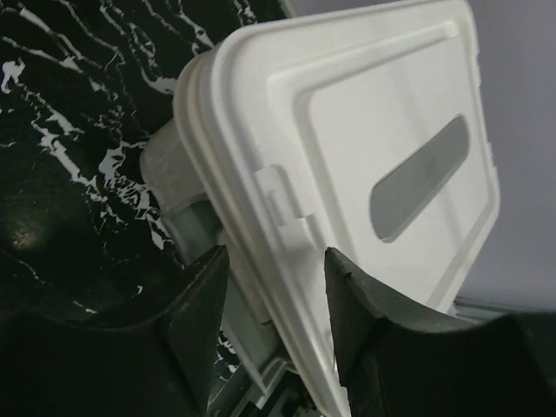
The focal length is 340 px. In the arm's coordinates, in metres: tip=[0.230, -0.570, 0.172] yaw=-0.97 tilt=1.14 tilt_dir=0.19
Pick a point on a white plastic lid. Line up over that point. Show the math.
White plastic lid: pixel (331, 129)
Where the gripper would land: (274, 255)
Offset right in the image ≈ 0.025 m
Offset up in the image ≈ 0.061 m
Image right, in the arm's axes = (cos(yaw), sin(yaw)) = (cos(-0.97), sin(-0.97)) = (0.565, -0.825)
Image up, in the arm's axes = (-sin(yaw), cos(yaw)) = (0.825, 0.565)
Move = offset right × image right + offset up × image up = 0.025 × (0.565, -0.825) + 0.061 × (0.825, 0.565) = (0.064, 0.014) m
New position = tip + move = (0.230, -0.570) + (0.064, 0.014) = (0.294, -0.556) m
Length of the move = √(0.064² + 0.014²) = 0.066 m
Lined up already (within 0.02 m)? 0.066 ≥ 0.02, so no
